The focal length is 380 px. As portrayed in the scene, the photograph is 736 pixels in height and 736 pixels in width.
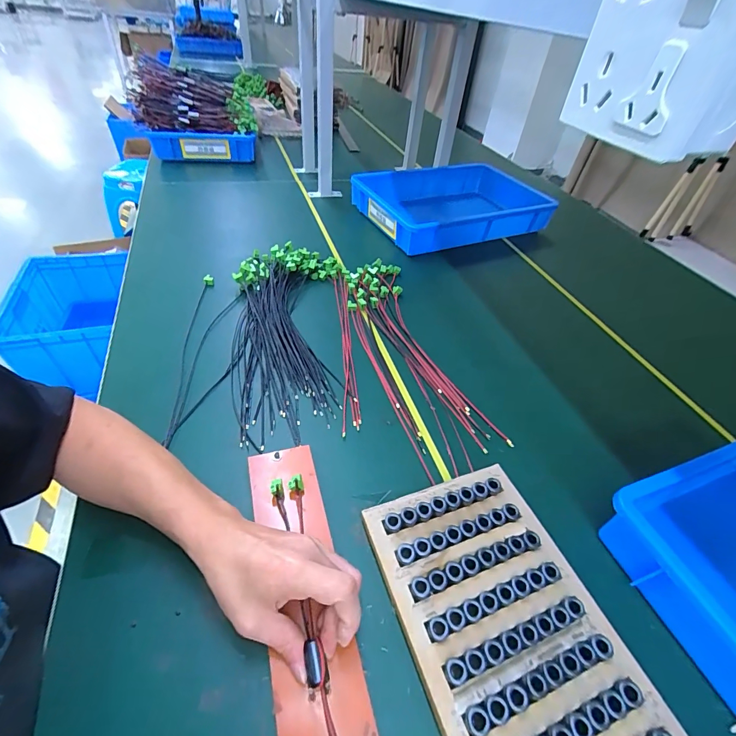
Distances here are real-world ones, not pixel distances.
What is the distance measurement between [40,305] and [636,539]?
1.400 meters

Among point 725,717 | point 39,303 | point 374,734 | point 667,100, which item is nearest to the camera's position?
point 667,100

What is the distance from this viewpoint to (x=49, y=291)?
109.0cm

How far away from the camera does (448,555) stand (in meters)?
0.362

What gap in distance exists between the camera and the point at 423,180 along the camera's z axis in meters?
1.025

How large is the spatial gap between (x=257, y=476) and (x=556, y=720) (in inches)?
12.93

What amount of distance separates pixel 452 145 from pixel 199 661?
2157 millimetres

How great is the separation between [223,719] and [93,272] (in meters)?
1.230

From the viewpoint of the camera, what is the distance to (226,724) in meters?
0.288

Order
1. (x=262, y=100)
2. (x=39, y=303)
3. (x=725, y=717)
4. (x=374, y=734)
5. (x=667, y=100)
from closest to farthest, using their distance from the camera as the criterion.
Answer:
(x=667, y=100)
(x=374, y=734)
(x=725, y=717)
(x=39, y=303)
(x=262, y=100)

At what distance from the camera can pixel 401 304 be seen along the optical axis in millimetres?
703

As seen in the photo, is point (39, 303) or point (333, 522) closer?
point (333, 522)

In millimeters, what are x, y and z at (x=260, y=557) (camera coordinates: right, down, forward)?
(-85, 149, 296)

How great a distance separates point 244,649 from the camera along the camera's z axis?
0.321 metres

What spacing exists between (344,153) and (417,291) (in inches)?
31.40

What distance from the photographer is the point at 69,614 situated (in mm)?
326

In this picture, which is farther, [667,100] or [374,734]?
[374,734]

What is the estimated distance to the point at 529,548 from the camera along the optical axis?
374 millimetres

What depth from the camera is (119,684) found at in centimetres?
30.1

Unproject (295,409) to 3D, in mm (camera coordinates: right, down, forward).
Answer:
(-96, 56, 501)

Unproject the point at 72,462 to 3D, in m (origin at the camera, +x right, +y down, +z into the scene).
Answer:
(-0.274, 0.088, 0.350)

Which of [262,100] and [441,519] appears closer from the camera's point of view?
[441,519]

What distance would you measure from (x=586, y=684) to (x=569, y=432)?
306 millimetres
